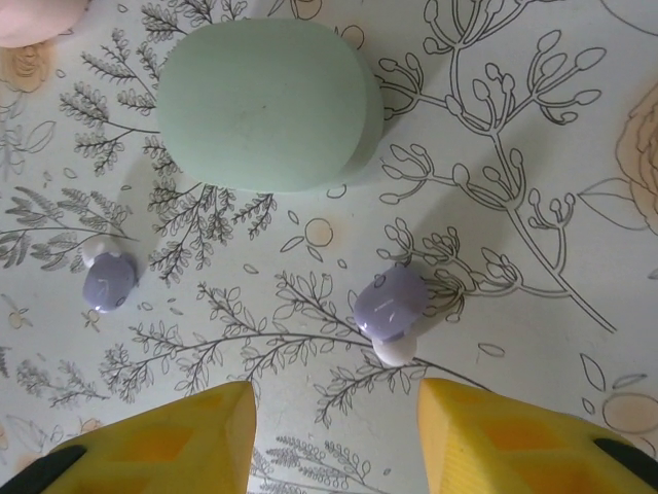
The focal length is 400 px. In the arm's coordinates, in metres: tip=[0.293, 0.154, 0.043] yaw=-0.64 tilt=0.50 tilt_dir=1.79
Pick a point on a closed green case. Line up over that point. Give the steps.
Closed green case: pixel (269, 104)
Going straight down, the gripper lands at: (374, 352)
Error right in the picture ≈ -0.015 m
Error up in the picture ≈ 0.067 m
Picture right, in the arm's axes = (cos(yaw), sin(yaw)) = (cos(-0.64), sin(-0.64)) = (0.802, -0.597)
Picture up, in the arm's axes = (-sin(yaw), cos(yaw)) = (0.597, 0.802)
Move = error right · picture right + error up · picture up = -0.015 · (0.802, -0.597) + 0.067 · (0.597, 0.802) = (0.028, 0.063) m
New position = tip + move = (0.293, 0.154) + (0.028, 0.063) = (0.321, 0.217) m
Distance to move = √(0.028² + 0.063²) = 0.069 m
Lined up before the move (within 0.02 m)? 0.069 ≥ 0.02, so no
